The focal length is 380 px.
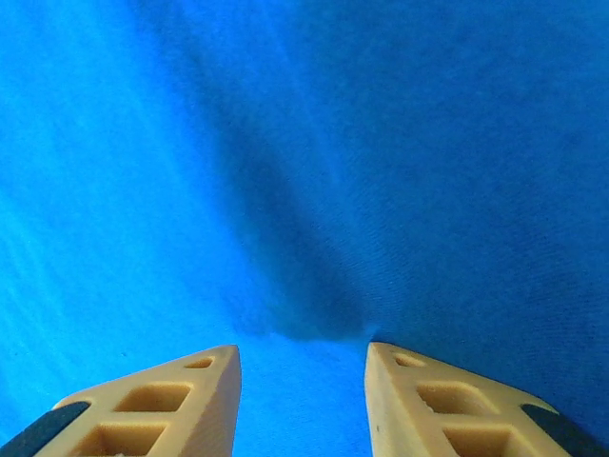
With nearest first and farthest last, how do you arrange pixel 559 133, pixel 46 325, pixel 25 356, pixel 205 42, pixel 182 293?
pixel 559 133
pixel 205 42
pixel 182 293
pixel 46 325
pixel 25 356

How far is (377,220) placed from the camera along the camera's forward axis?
0.253 feet

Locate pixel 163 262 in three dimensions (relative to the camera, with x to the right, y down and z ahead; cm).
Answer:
(-4.1, 1.1, 11.1)

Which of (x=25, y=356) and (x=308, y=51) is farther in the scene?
(x=25, y=356)

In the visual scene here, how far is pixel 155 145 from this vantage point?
0.096m

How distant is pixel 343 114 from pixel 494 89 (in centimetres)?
2.6

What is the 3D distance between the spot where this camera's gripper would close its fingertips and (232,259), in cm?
3.2

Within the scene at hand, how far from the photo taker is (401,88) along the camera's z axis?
6.6cm

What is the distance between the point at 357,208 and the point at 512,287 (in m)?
0.033

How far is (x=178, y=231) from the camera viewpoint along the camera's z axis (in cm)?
10.4

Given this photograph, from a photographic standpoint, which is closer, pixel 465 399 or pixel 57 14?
pixel 465 399

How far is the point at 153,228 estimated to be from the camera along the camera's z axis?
0.353 feet

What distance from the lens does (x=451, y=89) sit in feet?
0.206

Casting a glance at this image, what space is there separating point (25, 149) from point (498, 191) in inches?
5.43

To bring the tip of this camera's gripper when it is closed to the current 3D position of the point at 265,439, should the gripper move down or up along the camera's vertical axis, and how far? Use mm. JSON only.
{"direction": "down", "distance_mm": 36}

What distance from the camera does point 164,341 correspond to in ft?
0.413

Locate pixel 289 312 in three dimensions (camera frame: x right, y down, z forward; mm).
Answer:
(-3, 22, 97)

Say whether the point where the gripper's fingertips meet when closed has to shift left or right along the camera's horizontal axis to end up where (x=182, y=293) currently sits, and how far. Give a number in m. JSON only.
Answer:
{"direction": "left", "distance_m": 0.037}

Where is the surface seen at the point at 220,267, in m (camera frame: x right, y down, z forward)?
(-0.022, 0.011, 0.102)

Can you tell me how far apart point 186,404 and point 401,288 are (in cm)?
4.8

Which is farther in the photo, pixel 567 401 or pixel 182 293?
pixel 182 293

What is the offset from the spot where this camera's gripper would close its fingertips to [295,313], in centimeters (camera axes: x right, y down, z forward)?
(-0.2, -1.1, 0.2)

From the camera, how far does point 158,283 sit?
0.116m

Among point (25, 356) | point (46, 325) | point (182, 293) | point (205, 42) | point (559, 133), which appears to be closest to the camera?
point (559, 133)

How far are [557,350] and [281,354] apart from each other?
65 millimetres

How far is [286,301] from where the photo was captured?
96 mm

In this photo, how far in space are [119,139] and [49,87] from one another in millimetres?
28
